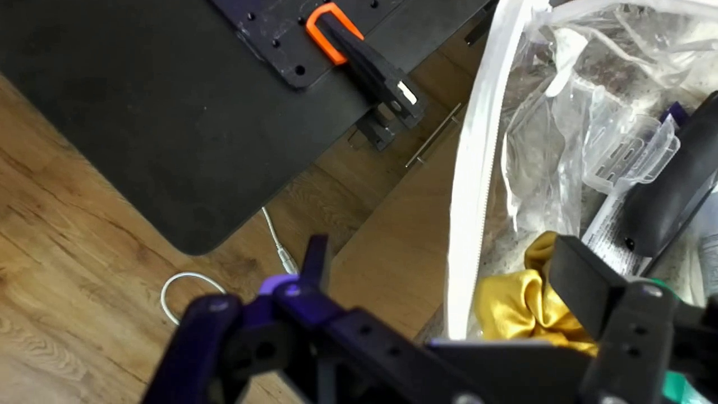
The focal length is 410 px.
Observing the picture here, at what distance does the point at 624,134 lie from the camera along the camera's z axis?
0.306 meters

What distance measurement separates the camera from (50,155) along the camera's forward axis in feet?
3.208

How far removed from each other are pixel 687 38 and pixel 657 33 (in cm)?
2.8

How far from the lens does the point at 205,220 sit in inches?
11.96

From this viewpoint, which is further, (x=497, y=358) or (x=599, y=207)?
(x=599, y=207)

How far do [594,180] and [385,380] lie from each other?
0.275m

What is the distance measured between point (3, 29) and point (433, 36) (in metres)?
0.312

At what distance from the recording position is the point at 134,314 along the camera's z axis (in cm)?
100.9

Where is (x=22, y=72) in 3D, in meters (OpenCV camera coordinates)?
(-0.237, -0.091, 0.287)

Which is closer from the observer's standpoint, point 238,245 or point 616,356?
point 616,356

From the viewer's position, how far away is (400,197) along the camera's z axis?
3.112 feet

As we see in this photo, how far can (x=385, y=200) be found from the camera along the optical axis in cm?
113.4

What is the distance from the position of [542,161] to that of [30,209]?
3.778 feet

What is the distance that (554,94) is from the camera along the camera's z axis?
24.9 cm

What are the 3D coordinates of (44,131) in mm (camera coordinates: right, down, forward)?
(-751, -170, 975)

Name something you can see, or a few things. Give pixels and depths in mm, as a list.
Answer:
- clamp (370,67): 297 mm
- scrunchie (513,305): 205 mm
- black table (169,113): 302 mm

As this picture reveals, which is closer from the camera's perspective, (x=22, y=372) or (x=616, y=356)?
(x=616, y=356)

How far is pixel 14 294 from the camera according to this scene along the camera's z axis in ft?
3.179
